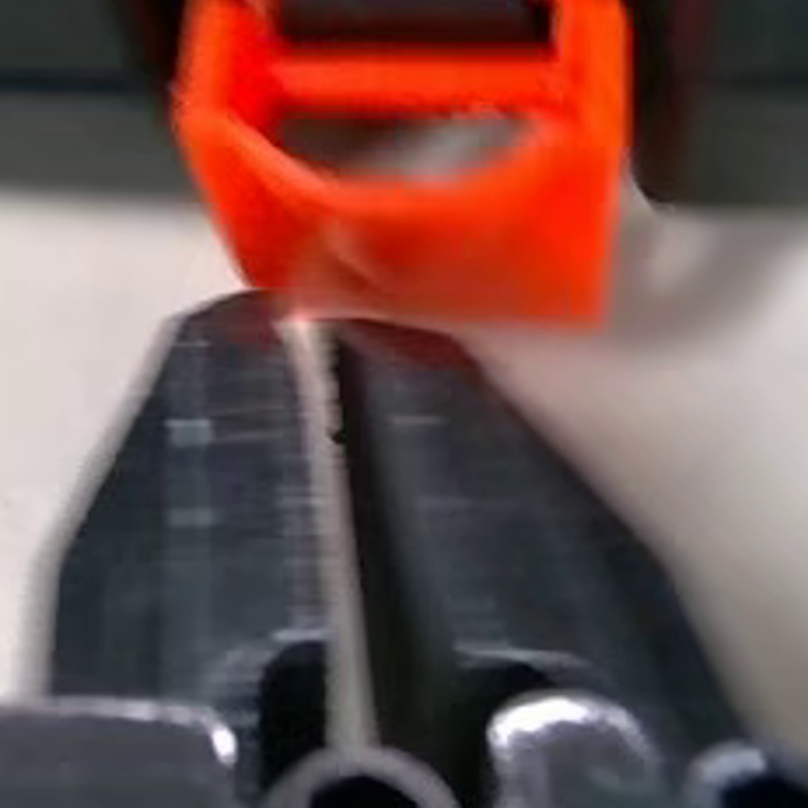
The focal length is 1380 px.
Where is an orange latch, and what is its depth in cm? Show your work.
Pixel: (494, 243)
Edges: (176, 110), (627, 110)
Span in the image = 627 - 176 = 451 px
True span ~ 2.9 cm
Depth = focal length * true span / span in the image = 1380 * 2.9 / 451 = 8.9 cm
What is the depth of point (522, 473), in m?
0.076
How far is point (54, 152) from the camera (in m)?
0.118
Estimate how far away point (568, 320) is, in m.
0.108
